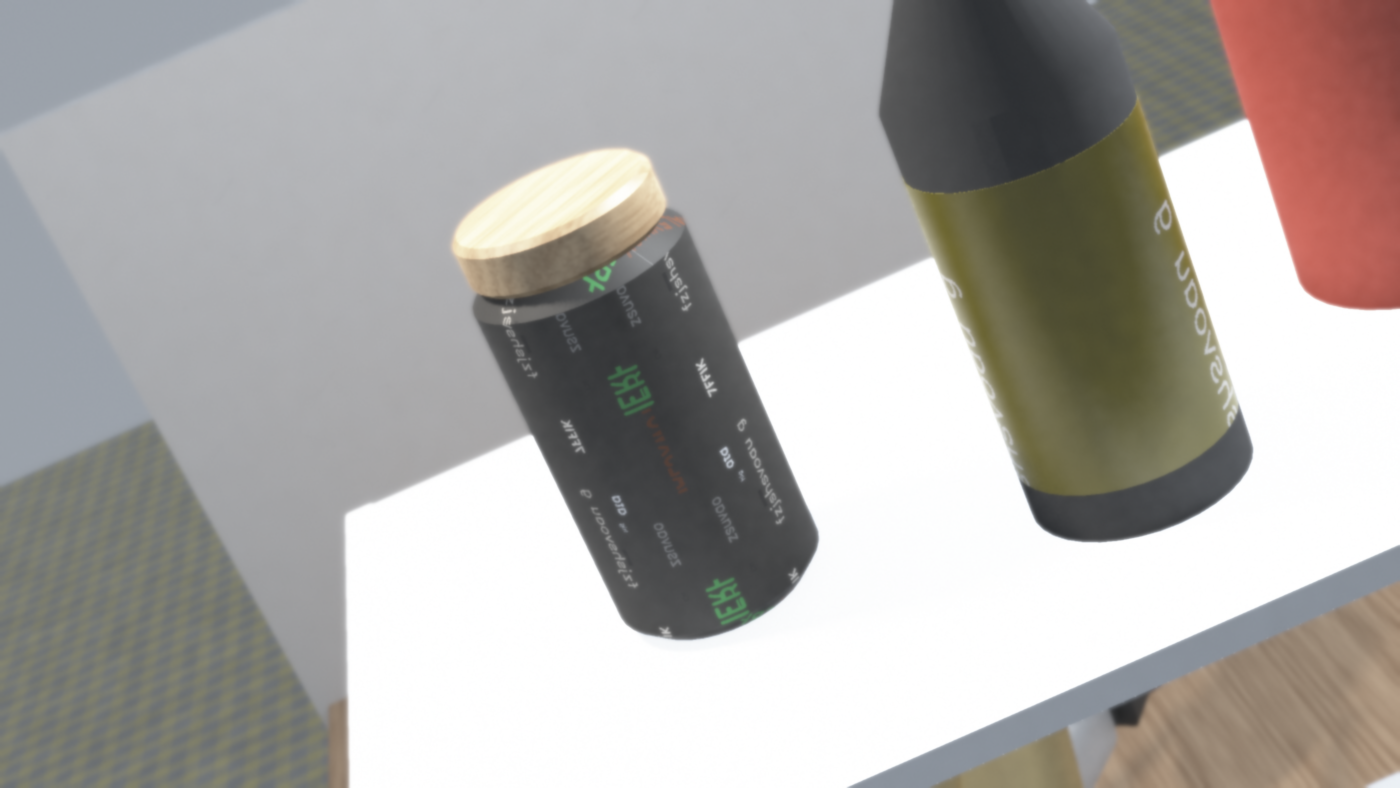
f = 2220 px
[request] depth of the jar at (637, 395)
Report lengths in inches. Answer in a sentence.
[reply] The jar at (637, 395) sits about 22.5 inches away.
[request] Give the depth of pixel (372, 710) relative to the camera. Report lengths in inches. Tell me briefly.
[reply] About 25.4 inches from the camera.
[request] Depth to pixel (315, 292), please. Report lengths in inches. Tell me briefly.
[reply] Approximately 71.4 inches.
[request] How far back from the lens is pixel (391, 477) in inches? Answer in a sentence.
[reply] It's 74.1 inches away.
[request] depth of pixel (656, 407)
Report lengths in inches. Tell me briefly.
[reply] Somewhere near 22.5 inches.
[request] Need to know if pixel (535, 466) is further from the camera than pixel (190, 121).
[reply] Nope.
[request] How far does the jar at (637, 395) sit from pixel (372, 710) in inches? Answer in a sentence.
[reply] My estimate is 5.6 inches.
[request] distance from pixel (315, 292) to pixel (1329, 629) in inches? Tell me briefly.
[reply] 33.1 inches
